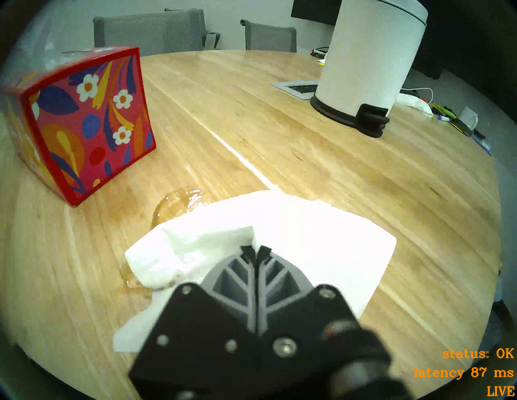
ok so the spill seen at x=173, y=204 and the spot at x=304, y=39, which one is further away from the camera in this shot The spot at x=304, y=39
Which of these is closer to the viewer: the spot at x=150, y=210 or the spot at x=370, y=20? The spot at x=150, y=210
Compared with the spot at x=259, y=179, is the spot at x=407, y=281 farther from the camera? No
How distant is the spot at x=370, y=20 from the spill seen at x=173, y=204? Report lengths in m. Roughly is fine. 0.41 meters
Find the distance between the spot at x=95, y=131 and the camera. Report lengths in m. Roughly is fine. 0.16 meters
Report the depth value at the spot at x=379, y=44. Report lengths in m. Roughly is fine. 0.28 meters
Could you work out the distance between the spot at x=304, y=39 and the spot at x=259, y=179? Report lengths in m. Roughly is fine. 1.60 meters
